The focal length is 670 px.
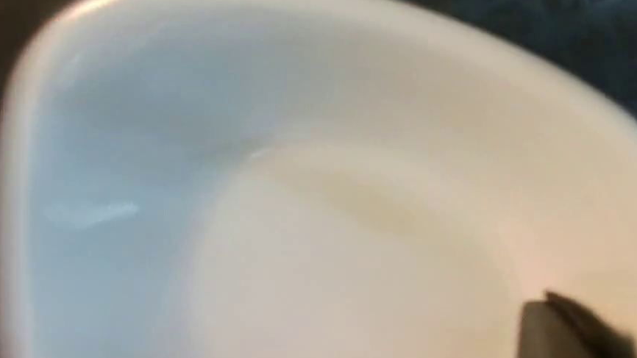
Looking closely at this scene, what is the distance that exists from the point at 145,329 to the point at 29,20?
0.072m

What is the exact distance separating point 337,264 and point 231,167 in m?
0.030

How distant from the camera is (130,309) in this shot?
14.4cm

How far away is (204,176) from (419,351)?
0.190ft

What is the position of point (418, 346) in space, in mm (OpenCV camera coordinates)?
(21, 35, 138)

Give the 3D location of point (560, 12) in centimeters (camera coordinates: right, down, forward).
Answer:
(4.8, -3.3, 13.2)

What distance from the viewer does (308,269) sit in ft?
0.459

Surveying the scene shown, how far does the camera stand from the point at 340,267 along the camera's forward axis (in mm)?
139

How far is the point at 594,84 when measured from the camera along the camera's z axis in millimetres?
133

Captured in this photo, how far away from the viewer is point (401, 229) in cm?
13.4

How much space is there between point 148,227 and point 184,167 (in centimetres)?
1.5

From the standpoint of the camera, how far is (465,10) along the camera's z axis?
13.4 cm

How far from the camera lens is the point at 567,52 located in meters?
0.133

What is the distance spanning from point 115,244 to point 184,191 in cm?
1.8

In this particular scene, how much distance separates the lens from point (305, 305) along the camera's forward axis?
14.1 centimetres

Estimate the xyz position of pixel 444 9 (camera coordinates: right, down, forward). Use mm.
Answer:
(26, -35, 135)

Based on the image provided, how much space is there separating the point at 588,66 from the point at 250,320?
8.8 centimetres

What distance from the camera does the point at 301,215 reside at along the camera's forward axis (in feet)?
0.455
